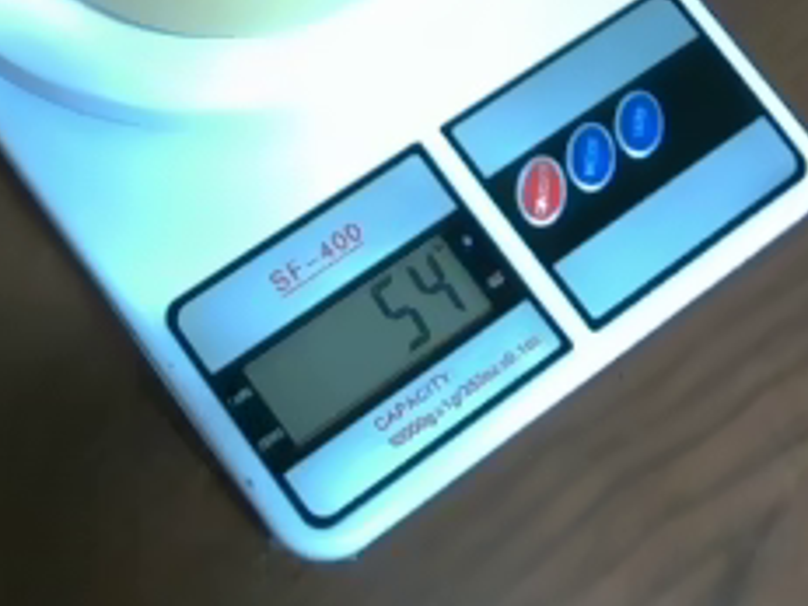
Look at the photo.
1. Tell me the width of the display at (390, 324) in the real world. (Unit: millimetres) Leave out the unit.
20
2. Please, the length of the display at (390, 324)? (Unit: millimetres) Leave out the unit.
51
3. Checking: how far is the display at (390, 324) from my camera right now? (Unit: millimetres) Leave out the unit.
238
